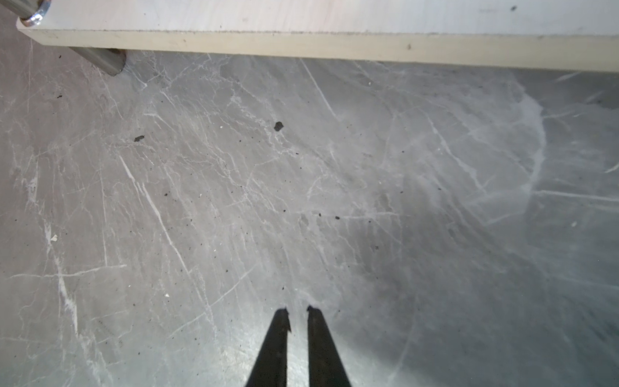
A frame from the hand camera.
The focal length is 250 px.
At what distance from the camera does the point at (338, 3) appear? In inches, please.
Estimated at 4.2 inches.
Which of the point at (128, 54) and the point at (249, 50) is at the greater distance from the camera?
Looks like the point at (128, 54).
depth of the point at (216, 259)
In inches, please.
Somewhere near 6.8 inches.
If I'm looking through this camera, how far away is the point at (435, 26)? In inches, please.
It's about 3.7 inches away.
